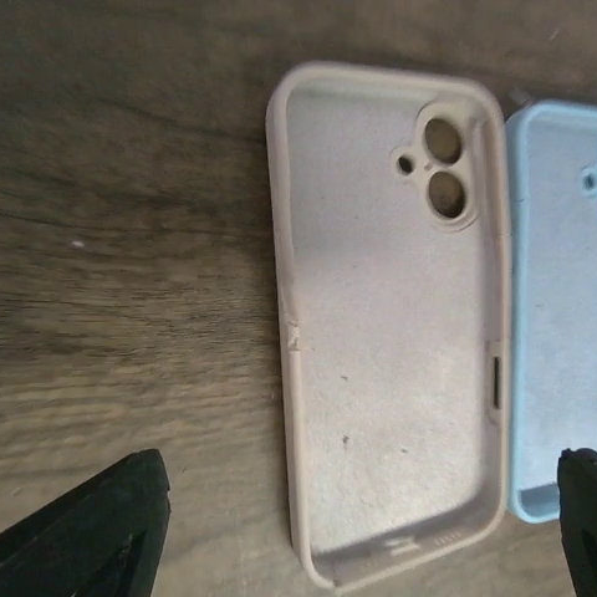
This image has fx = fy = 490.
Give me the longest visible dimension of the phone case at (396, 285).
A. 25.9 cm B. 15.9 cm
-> B
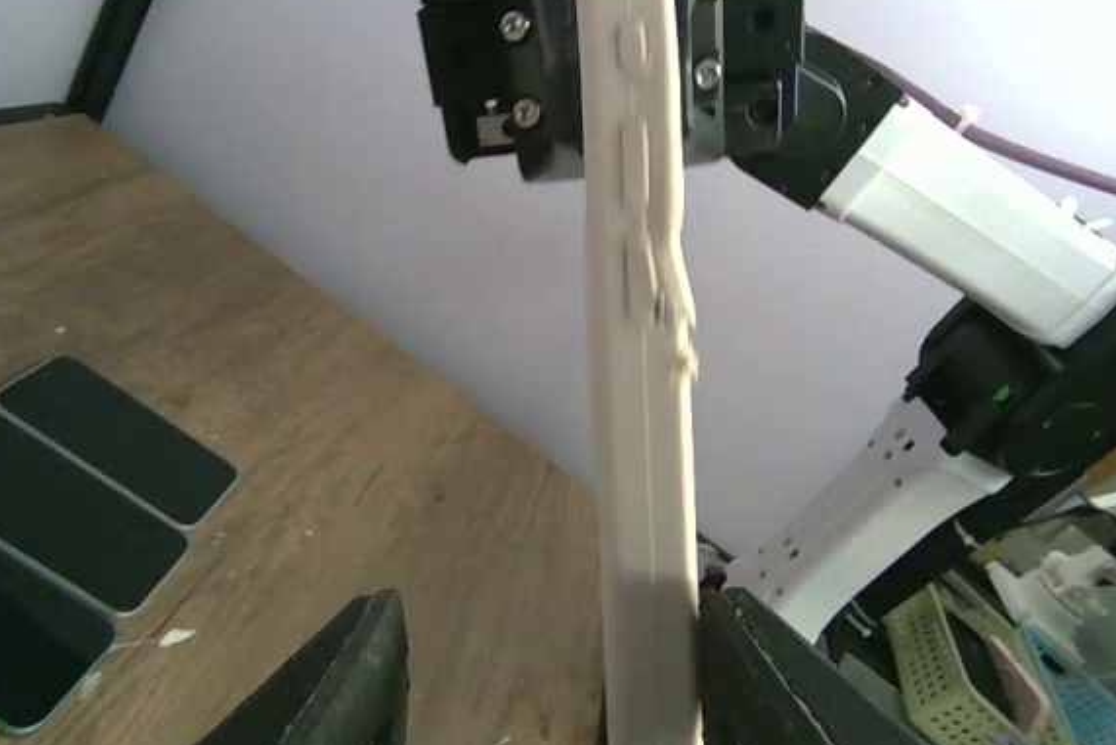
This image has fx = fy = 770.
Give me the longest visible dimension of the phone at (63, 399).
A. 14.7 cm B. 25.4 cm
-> A
